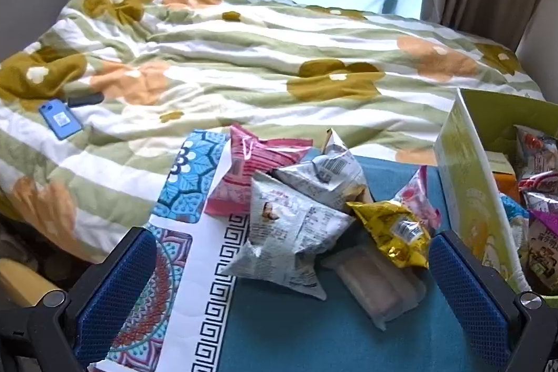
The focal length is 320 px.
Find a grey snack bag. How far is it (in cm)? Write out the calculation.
Location: (290, 229)
Endpoints: (275, 283), (304, 194)
Size in pixels = √((304 - 275)² + (283 - 194)²) = 94 px
Real size ≈ 10.0 cm
Depth = focal length × real size / size in pixels = 320 × 10.0 / 94 = 34.0 cm
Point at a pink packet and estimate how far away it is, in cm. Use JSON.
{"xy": [252, 153], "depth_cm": 39.3}
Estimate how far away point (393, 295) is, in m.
0.31
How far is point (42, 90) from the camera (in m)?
0.73
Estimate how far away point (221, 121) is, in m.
0.80
